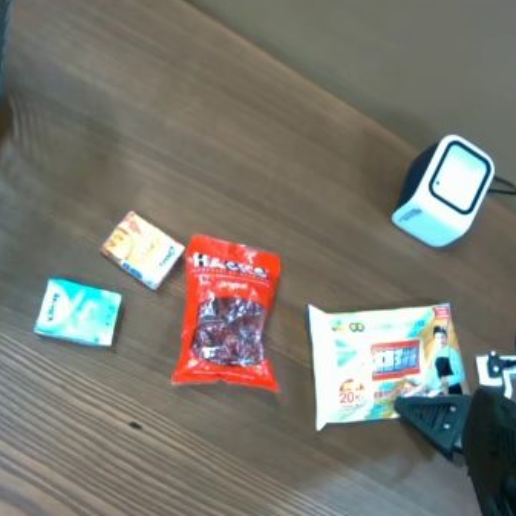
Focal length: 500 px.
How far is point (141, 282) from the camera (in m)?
0.54
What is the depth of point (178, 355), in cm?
52.9
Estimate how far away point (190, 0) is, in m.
0.70
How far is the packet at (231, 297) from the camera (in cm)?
56.2
